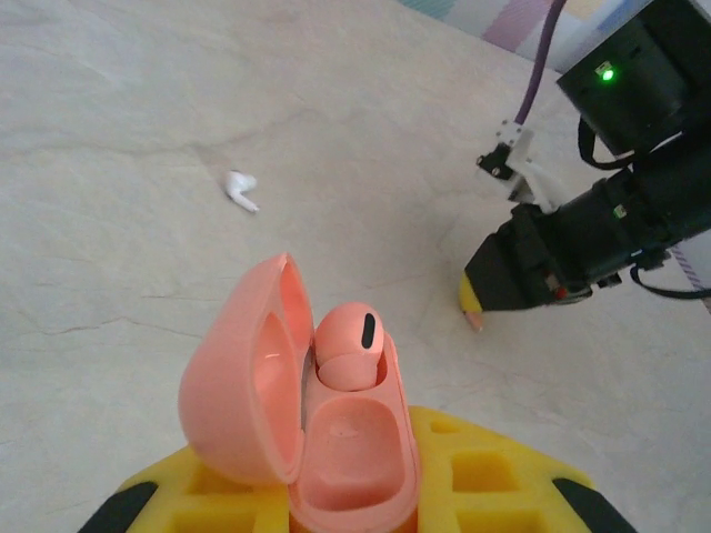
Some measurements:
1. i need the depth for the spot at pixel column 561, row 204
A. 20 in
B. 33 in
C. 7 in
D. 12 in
D.
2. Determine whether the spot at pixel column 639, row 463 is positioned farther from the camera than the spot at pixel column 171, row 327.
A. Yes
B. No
A.
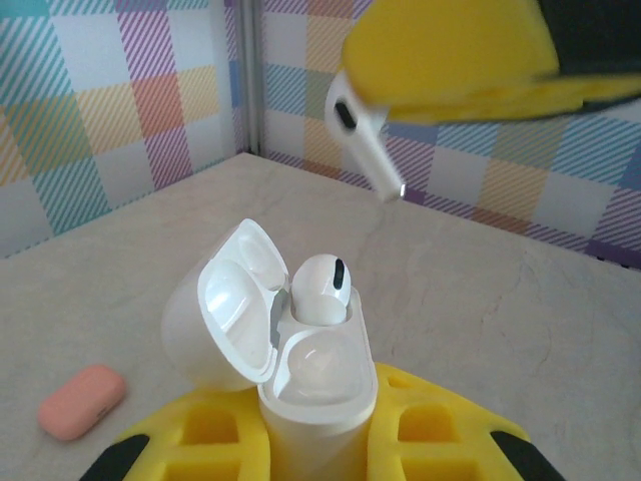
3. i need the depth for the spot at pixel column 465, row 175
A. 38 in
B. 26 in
B.
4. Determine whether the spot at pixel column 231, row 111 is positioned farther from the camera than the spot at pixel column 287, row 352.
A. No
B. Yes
B.
